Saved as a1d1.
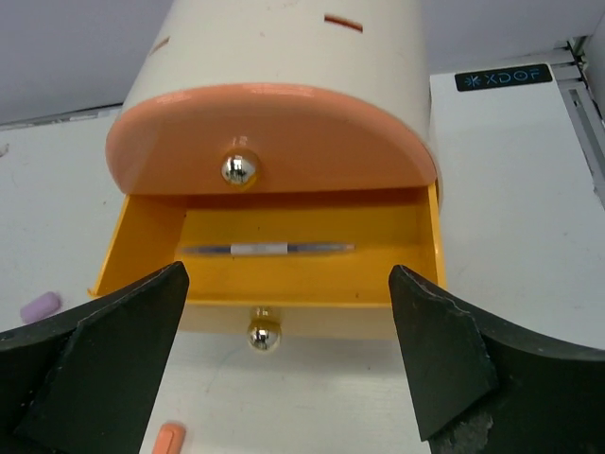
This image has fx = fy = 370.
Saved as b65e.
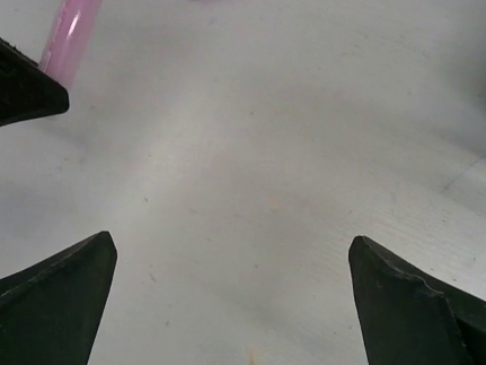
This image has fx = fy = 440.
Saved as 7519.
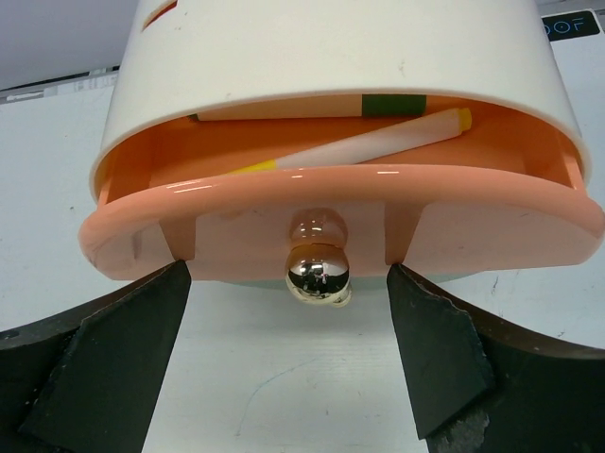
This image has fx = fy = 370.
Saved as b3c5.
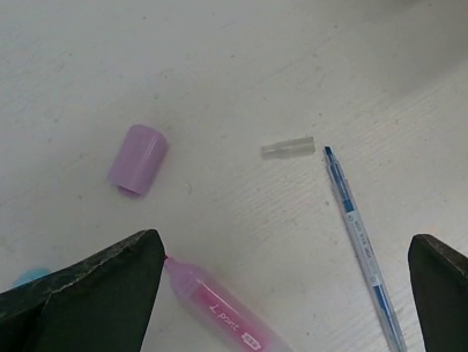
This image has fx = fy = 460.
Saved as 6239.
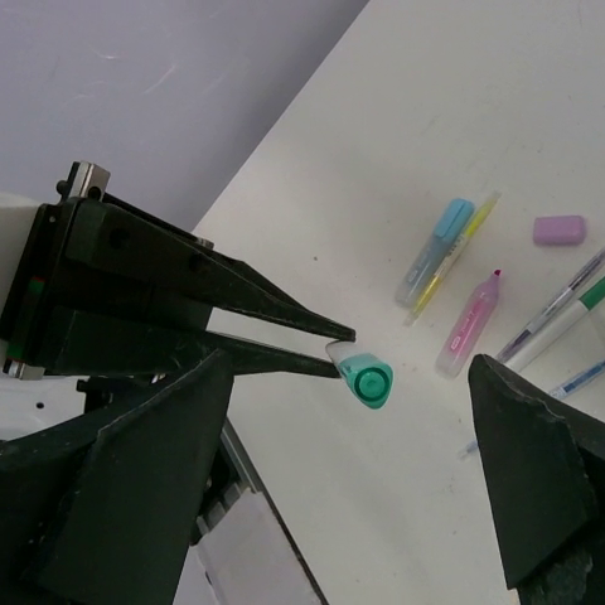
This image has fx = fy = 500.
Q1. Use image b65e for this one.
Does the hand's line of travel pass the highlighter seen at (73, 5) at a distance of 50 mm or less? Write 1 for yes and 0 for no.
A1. 0

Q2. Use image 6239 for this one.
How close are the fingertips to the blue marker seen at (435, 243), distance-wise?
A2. Roughly 357 mm.

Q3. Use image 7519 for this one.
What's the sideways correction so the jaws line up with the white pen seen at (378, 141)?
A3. Just about 39 mm right.

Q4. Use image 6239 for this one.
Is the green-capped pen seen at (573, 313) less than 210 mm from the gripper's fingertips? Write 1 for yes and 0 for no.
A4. 0

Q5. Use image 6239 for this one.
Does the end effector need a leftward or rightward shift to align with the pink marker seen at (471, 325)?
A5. Right, that's it.

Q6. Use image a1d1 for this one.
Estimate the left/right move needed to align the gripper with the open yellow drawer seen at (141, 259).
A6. It's 116 mm left.

